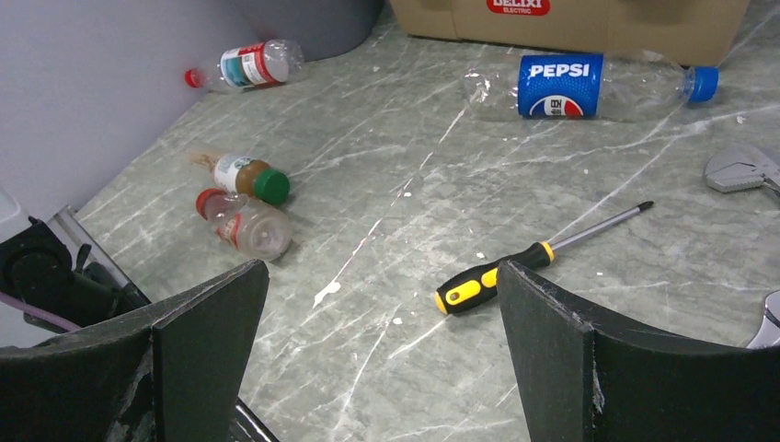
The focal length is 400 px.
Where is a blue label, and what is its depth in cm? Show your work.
Pixel: (559, 82)
Endpoints: (518, 86), (599, 86)
Apparent size = 599 - 518 = 81 px
True size ≈ 7.5 cm
Distance = focal length * true size / apparent size = 400 * 7.5 / 81 = 37.0 cm
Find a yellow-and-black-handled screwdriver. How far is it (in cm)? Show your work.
Pixel: (469, 289)
Endpoints: (437, 303), (651, 206)
Apparent size = sqrt((651 - 437)^2 + (303 - 206)^2) = 235 px
True size ≈ 20.0 cm
Distance = focal length * true size / apparent size = 400 * 20.0 / 235 = 34.0 cm
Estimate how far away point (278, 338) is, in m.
0.381
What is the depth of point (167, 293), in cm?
46.4
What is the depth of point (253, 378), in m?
0.365
